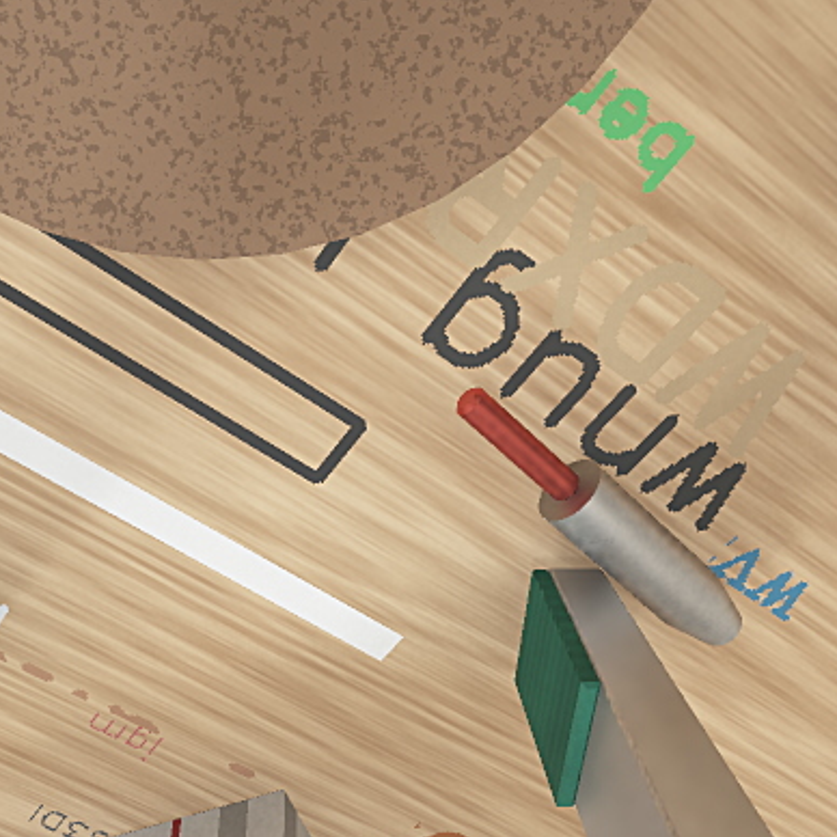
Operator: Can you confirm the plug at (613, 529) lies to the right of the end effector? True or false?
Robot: true
